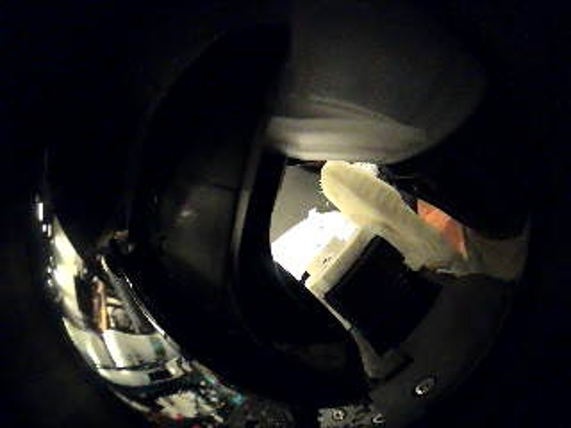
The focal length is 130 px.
1. What depth does the camera see point 273,227 at?
Options: 0.370 m | 0.181 m
0.370 m
2. What depth does the camera see point 277,232 at?
Options: 0.166 m | 0.358 m
0.358 m
3. What depth does the camera see point 277,255 at?
Options: 0.619 m | 0.163 m | 0.318 m
0.318 m
4. What depth does the camera see point 293,218 at?
Options: 0.365 m | 0.197 m | 0.058 m | 0.107 m
0.365 m
5. How long would a straight line from point 277,255 to point 277,232 be?
Options: 0.038 m | 0.065 m
0.065 m
